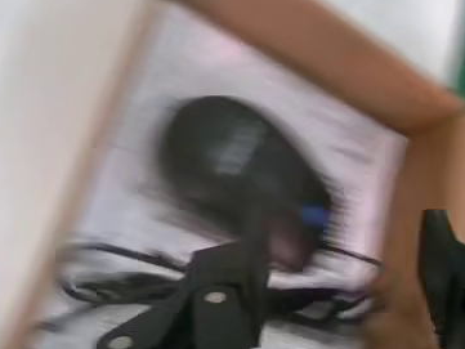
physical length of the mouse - 10.6 cm.
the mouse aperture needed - 6.5 cm.
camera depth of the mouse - 29.5 cm.
